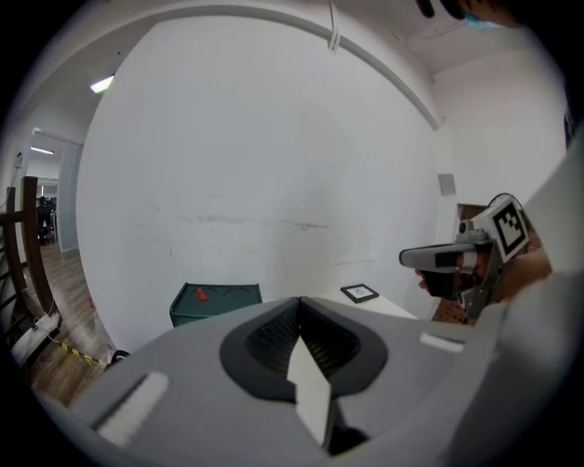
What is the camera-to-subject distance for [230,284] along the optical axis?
1.367ft

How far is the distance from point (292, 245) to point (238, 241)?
0.585ft

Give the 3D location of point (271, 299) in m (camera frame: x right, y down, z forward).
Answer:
(-0.082, 0.243, 0.474)

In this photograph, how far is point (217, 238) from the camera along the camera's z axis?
38.5 cm

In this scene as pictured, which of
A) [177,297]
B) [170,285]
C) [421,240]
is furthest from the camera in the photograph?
[421,240]

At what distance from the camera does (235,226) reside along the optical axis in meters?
0.399

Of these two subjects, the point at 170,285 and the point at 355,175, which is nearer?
the point at 170,285

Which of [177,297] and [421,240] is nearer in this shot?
[177,297]

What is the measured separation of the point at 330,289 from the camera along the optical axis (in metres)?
0.565

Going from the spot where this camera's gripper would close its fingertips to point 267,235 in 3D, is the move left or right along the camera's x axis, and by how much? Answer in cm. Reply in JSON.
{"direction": "left", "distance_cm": 9.1}

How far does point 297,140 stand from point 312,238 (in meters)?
0.344

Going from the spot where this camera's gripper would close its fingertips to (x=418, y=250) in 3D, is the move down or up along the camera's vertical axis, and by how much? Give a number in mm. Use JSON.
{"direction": "up", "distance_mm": 30}

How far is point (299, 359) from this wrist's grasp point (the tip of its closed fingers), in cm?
28.3

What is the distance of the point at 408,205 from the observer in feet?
2.234

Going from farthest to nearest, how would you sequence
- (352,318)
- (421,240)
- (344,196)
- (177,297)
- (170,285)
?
(421,240), (344,196), (170,285), (177,297), (352,318)

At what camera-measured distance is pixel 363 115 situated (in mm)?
477

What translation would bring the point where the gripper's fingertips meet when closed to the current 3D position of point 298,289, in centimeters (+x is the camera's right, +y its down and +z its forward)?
(1.2, 16.3, 39.8)

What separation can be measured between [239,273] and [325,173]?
45.3 centimetres

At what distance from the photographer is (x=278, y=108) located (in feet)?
1.203

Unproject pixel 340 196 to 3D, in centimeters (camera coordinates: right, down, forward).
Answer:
(18.0, -14.3, 50.3)

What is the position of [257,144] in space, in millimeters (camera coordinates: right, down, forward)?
(-111, -275, 373)

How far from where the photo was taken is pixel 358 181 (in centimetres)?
51.9

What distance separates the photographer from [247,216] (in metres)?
0.405

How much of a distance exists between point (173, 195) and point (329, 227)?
20.81 inches

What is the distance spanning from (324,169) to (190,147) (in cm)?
44.1

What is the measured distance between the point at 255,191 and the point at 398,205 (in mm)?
729

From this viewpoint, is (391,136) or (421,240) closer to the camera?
(391,136)
